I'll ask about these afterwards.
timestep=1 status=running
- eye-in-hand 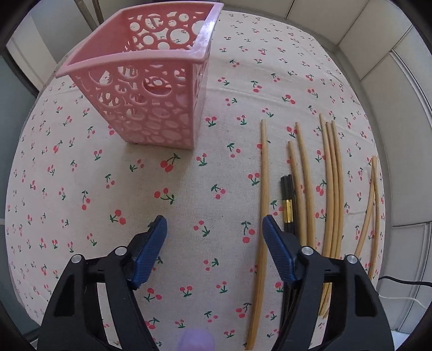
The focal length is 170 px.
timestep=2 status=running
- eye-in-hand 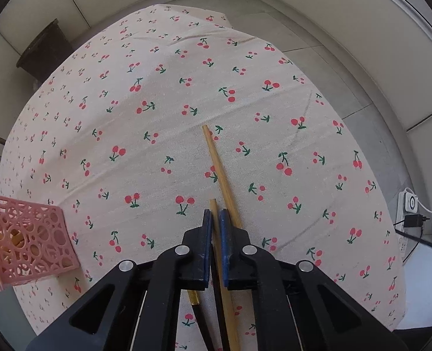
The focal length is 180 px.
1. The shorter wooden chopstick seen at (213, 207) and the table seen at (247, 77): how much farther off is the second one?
2.3cm
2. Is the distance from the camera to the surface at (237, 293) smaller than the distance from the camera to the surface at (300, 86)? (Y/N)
Y
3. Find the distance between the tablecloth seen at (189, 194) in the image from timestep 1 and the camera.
14.2cm
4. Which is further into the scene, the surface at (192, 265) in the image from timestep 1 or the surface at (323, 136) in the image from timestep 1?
the surface at (323, 136) in the image from timestep 1
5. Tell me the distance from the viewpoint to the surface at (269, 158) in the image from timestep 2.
13.4cm
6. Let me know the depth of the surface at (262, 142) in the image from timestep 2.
13.7cm
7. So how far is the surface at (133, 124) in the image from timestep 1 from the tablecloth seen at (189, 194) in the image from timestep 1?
7.5cm
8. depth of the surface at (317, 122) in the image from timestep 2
13.7cm
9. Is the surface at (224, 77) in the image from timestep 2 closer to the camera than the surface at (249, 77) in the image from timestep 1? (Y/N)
Y
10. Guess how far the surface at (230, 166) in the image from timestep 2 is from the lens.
13.4cm
